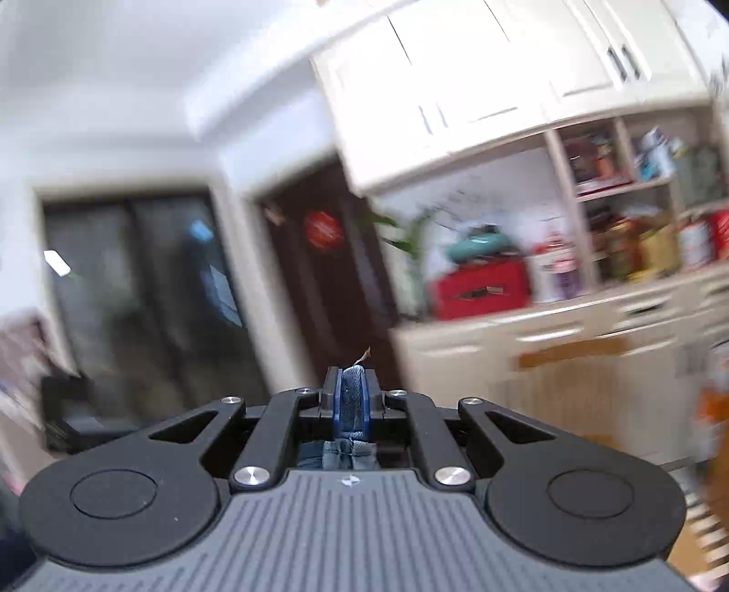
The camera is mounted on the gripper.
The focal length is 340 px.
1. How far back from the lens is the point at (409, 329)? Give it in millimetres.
1453
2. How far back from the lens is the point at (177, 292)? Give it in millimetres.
1942
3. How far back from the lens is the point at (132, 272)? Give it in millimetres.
1698
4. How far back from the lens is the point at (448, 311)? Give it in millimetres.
1387
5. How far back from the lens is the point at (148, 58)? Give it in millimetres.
1316
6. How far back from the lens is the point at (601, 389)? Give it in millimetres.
1018
